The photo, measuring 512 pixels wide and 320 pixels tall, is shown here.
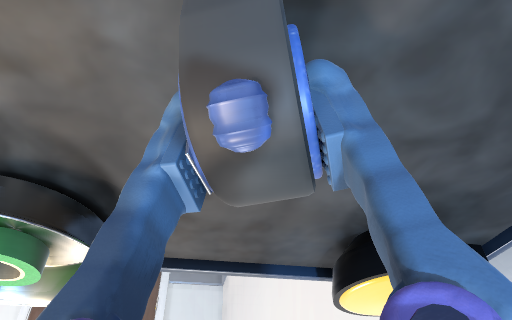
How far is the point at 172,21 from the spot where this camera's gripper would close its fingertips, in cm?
5.7

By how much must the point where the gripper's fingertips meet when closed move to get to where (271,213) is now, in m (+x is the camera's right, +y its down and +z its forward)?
(0.011, 0.059, 0.136)

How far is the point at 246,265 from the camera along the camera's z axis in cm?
33.6

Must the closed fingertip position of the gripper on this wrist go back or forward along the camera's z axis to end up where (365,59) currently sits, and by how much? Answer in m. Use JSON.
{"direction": "forward", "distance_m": 0.033}

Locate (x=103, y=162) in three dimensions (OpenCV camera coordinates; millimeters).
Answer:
(-94, 2, 220)

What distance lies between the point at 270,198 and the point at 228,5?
6.1 centimetres

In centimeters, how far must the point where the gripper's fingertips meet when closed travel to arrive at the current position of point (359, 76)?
6.8

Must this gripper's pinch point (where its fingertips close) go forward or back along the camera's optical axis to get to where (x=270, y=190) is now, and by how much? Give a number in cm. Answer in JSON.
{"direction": "back", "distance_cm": 2.4}

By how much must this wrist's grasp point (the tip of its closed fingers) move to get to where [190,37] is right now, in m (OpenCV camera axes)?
(-0.020, -0.016, -0.033)

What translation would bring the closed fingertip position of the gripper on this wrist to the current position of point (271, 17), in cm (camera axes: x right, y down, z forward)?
(0.3, -2.0, -3.7)

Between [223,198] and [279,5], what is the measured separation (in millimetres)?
60

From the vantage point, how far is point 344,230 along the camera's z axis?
29.3cm

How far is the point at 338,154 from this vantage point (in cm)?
9.9

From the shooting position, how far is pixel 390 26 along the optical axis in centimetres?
15.5

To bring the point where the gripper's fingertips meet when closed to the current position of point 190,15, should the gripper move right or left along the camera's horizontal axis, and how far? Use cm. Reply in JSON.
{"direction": "left", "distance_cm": 2.0}

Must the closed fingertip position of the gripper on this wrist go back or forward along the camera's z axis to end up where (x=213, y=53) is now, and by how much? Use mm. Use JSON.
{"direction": "back", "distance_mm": 38}

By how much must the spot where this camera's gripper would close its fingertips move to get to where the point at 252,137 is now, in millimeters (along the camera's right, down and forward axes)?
(-2, 13, -44)

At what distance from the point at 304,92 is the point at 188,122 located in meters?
0.033

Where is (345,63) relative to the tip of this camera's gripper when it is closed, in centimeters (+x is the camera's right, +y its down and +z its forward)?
(4.1, -2.7, 3.5)

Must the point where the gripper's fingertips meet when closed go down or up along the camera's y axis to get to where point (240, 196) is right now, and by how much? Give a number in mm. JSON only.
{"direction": "down", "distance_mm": 30}
